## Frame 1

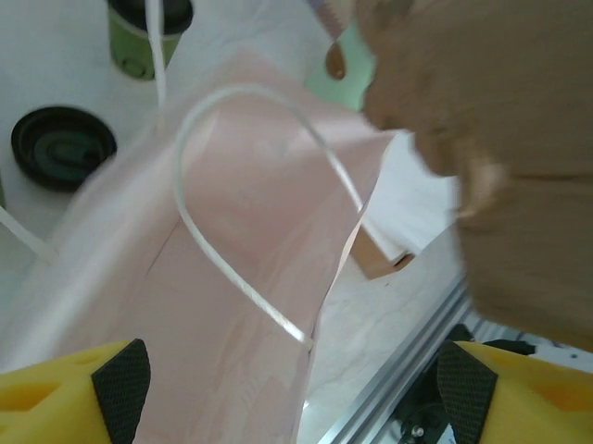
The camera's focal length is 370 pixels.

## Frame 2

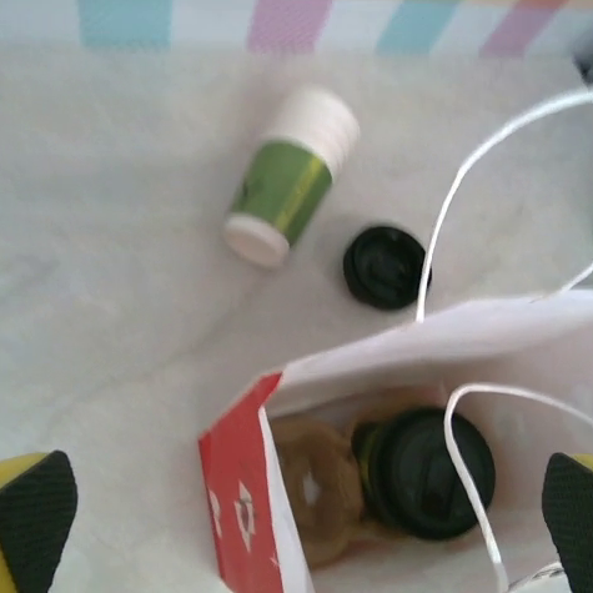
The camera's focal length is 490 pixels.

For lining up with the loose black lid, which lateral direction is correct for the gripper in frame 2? right
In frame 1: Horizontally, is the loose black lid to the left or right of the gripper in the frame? left
